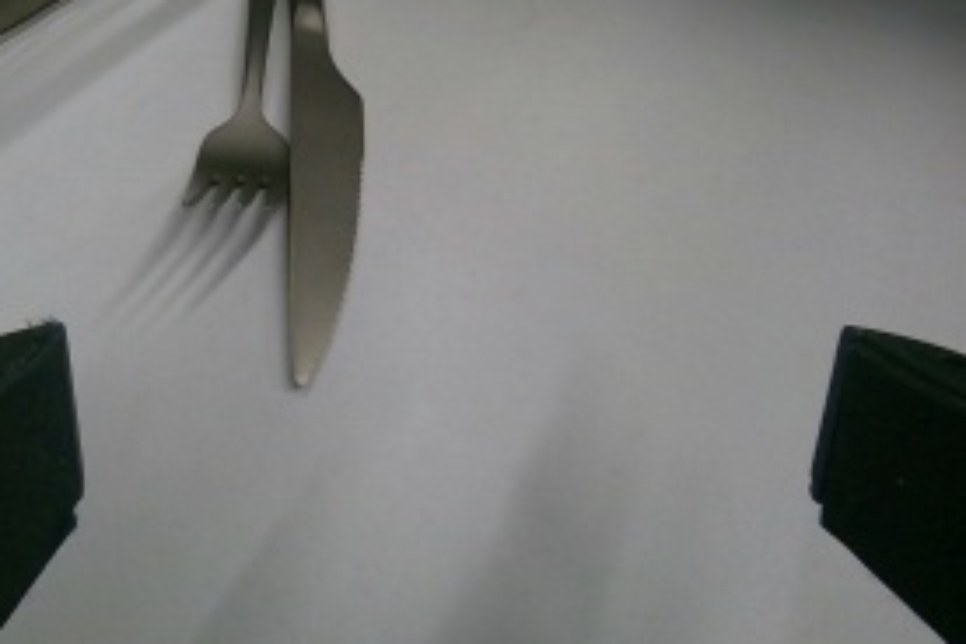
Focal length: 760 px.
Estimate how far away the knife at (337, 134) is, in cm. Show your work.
Physical size ~ 1.8 cm
Opposite edges: (292, 134), (362, 134)
Size in the image = 362 - 292 = 70 px
Depth = focal length * physical size / size in the image = 760 * 1.8 / 70 = 19.5 cm
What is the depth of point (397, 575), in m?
0.133
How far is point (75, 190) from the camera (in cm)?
18.0
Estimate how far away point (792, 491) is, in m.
0.153
